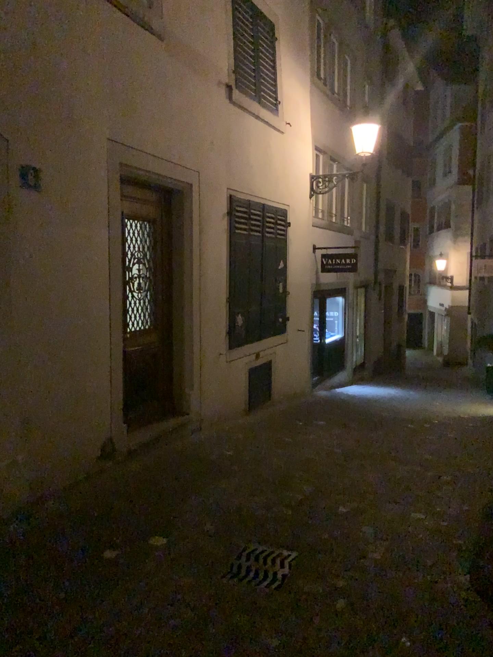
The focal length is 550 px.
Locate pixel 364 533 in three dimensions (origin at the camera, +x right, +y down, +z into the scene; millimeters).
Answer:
(801, 1429, 3668)

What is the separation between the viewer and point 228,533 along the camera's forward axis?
12.2 feet

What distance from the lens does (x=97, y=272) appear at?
15.2 feet

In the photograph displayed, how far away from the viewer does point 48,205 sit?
400cm

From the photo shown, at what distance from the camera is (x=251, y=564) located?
3.31 metres

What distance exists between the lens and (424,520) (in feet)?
12.7

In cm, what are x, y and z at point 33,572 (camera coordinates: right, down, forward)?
(-121, 144, 312)

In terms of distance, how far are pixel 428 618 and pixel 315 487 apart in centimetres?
188

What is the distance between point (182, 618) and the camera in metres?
2.72

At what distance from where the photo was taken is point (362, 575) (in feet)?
10.3

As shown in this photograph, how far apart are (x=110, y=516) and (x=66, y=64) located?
336 centimetres

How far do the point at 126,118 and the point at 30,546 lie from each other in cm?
354

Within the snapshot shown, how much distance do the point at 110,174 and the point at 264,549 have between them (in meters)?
3.25

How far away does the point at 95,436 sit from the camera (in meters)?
4.75

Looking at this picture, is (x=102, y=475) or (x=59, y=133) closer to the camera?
(x=59, y=133)

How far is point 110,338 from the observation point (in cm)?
485

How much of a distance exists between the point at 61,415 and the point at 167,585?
175 centimetres

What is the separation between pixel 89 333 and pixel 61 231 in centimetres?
90

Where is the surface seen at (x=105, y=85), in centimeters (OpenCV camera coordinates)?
(-117, -198, 456)
